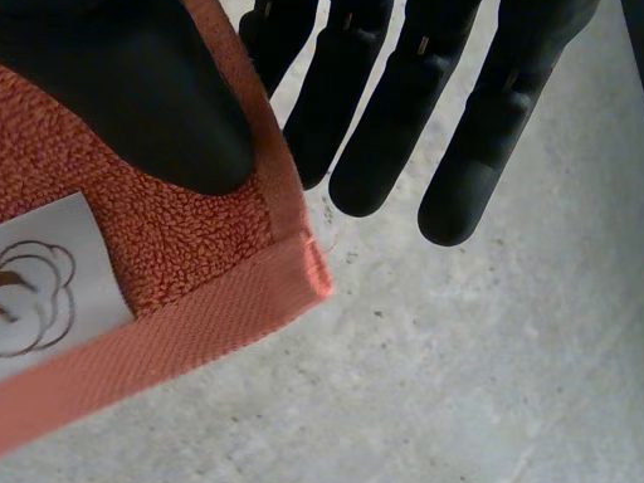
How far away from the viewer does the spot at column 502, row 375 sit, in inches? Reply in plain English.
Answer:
In camera coordinates, the spot at column 502, row 375 has a depth of 35.5 in.
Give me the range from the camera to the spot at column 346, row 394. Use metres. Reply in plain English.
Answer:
Relative to the camera, the spot at column 346, row 394 sits at a depth of 0.716 m.
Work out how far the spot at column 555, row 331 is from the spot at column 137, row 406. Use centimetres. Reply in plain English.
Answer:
A string stretched from the spot at column 555, row 331 to the spot at column 137, row 406 would measure 78.4 cm.
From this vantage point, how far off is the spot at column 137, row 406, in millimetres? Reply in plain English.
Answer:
The camera sees the spot at column 137, row 406 at a depth of 551 mm.
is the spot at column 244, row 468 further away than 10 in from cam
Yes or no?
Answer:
Yes
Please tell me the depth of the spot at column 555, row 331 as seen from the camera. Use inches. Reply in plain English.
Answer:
In this image, the depth of the spot at column 555, row 331 is roughly 38.6 in.
